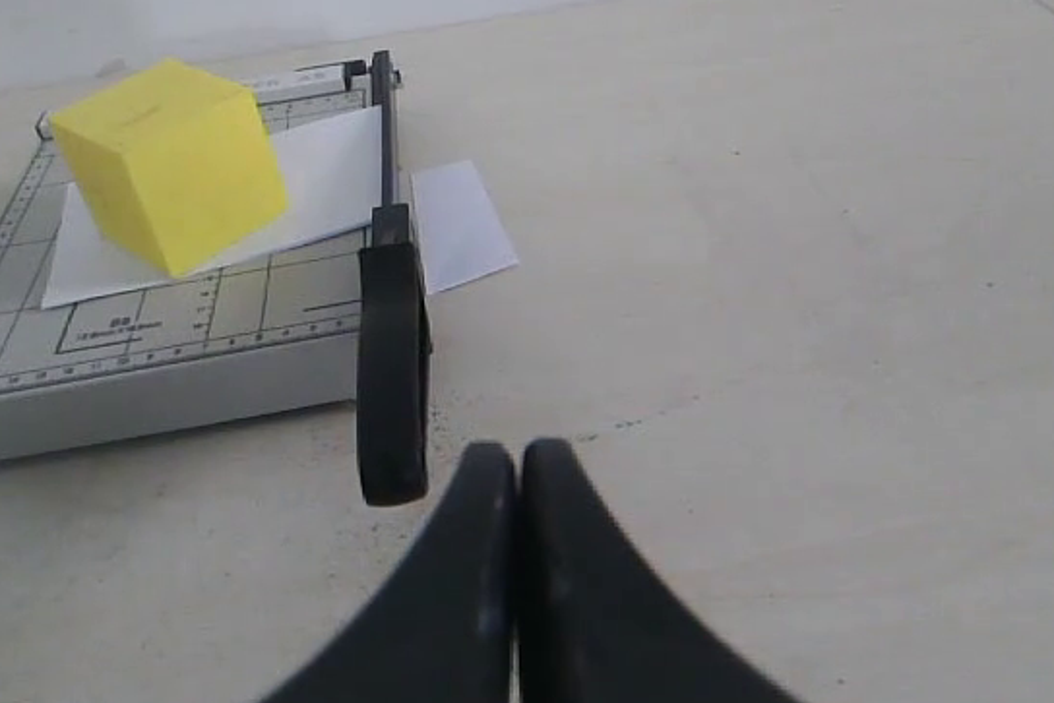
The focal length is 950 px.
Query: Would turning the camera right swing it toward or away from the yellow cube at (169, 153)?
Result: Away from.
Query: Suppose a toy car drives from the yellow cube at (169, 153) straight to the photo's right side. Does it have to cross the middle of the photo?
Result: Yes.
